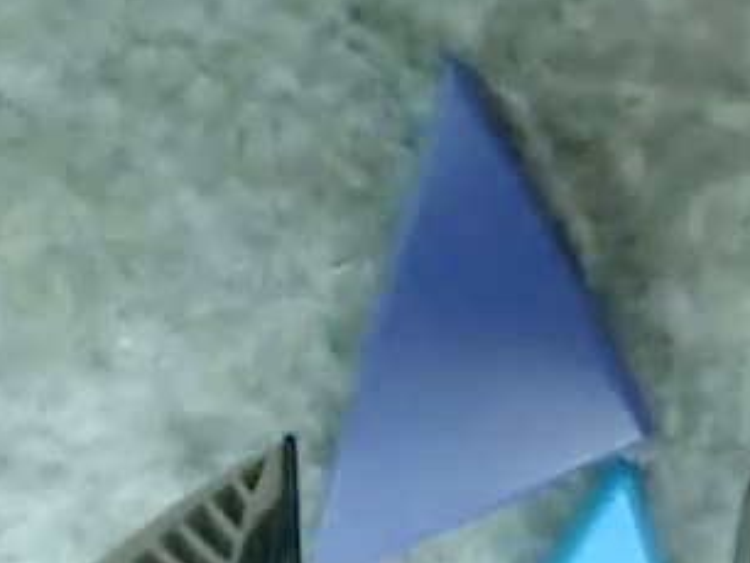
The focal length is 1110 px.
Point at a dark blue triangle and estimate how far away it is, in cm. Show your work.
Position in the image: (493, 387)
Edges: (373, 320), (637, 394)
Span in the image = √((637 - 373)² + (394 - 320)²) = 274 px
True span ≈ 3.2 cm
Depth = focal length × true span / span in the image = 1110 × 3.2 / 274 = 13.0 cm
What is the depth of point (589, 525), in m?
0.133
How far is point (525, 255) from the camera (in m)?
0.124
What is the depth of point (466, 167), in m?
0.122
